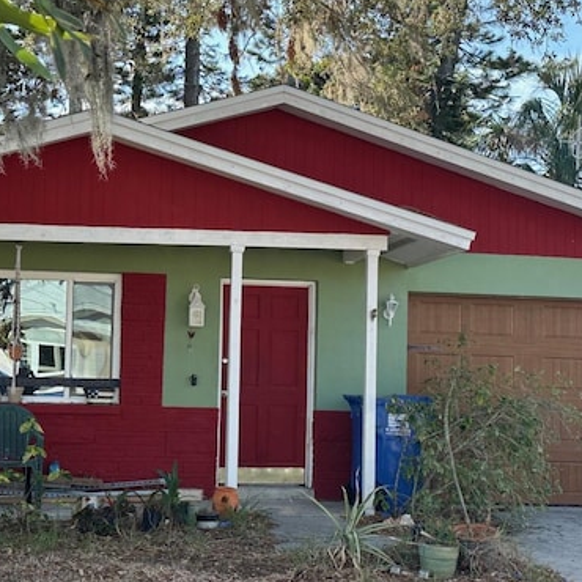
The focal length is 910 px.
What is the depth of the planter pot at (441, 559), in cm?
604.7
